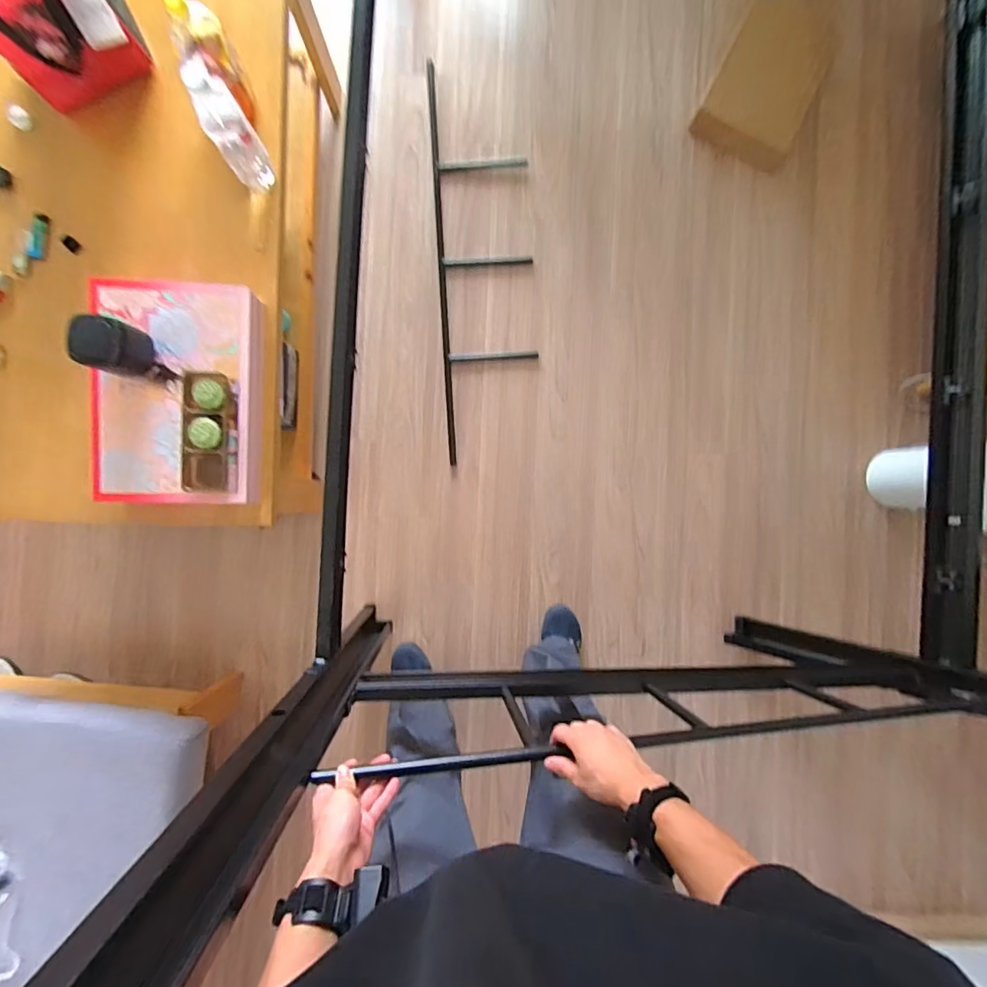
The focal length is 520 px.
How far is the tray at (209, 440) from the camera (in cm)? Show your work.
Edges: (210, 372), (208, 493)
Physical span ~ 20.4 cm
Span in pixels = sqrt((210 - 208)**2 + (493 - 372)**2) = 121 px
Distance = focal length * physical span / span in pixels = 520 * 20.4 / 121 = 87.7 cm
